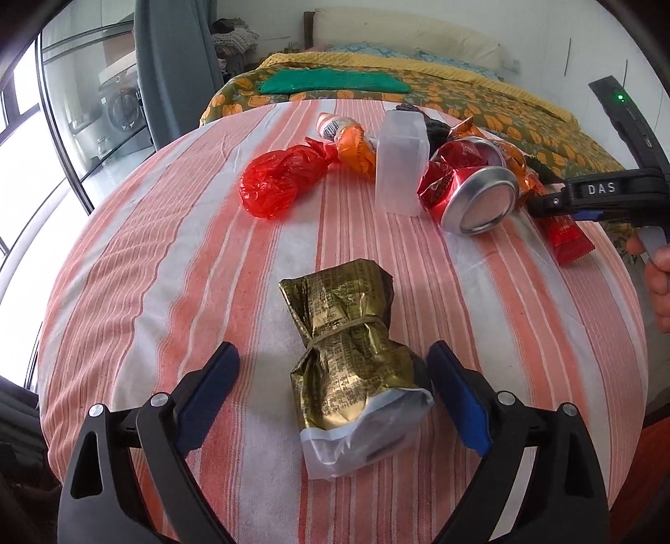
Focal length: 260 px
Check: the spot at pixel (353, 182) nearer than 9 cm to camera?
No.
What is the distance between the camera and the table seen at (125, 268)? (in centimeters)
14.7
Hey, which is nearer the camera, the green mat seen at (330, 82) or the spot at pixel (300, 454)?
spot at pixel (300, 454)
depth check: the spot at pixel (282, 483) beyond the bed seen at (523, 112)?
No.
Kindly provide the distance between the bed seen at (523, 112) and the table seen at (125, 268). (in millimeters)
1141
